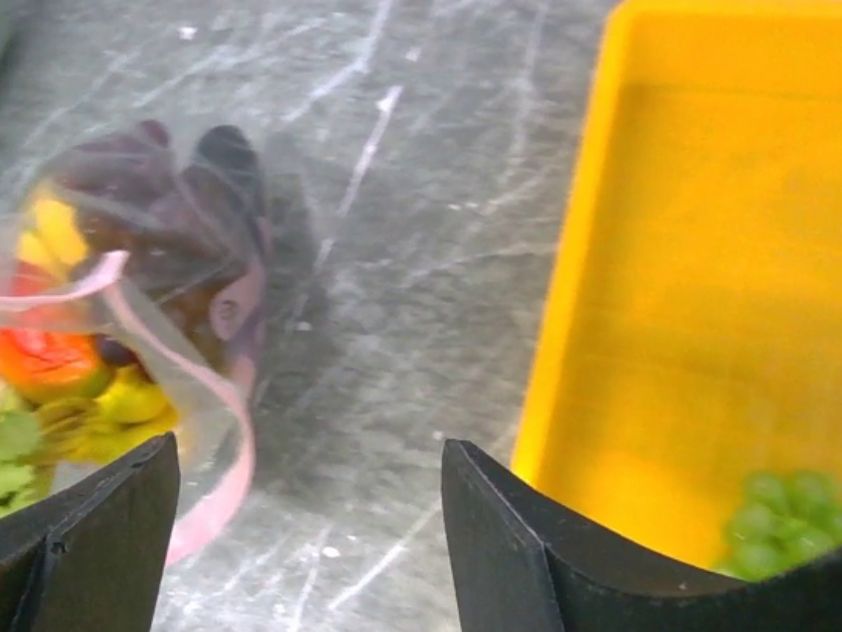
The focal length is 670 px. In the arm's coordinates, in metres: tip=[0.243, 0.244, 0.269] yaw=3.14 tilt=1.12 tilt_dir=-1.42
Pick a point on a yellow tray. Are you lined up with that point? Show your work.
Yellow tray: at (759, 343)
Where the gripper would land if it went straight down: (462, 498)
Offset right in the picture ~ 0.163 m
Offset up in the picture ~ 0.080 m
Picture right, in the arm's axes = (cos(yaw), sin(yaw)) = (cos(3.14), sin(3.14)) = (-1.000, 0.002)
Picture up, in the arm's axes = (-sin(yaw), cos(yaw)) = (-0.002, -1.000)
Move = offset right * picture right + offset up * picture up = 0.163 * (-1.000, 0.002) + 0.080 * (-0.002, -1.000) = (-0.163, -0.080) m
Target = tip + move = (0.243, 0.244) + (-0.163, -0.080) = (0.080, 0.164) m
Distance to move = sqrt((-0.163)**2 + (-0.080)**2) = 0.182 m
Lined up (within 0.02 m)? 0.182 >= 0.02, so no
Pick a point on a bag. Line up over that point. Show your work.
Bag: at (85, 351)
Where the gripper would land if it went straight down: (462, 498)
Offset right in the picture ~ -0.153 m
Offset up in the picture ~ 0.064 m
Picture right, in the arm's axes = (cos(yaw), sin(yaw)) = (cos(3.14), sin(3.14)) = (-1.000, 0.002)
Picture up, in the arm's axes = (-sin(yaw), cos(yaw)) = (-0.002, -1.000)
Move = offset right * picture right + offset up * picture up = -0.153 * (-1.000, 0.002) + 0.064 * (-0.002, -1.000) = (0.153, -0.064) m
Target = tip + move = (0.243, 0.244) + (0.153, -0.064) = (0.396, 0.180) m
Distance to move = sqrt(0.153**2 + (-0.064)**2) = 0.166 m
Lined up before the move (within 0.02 m)? 0.166 >= 0.02, so no
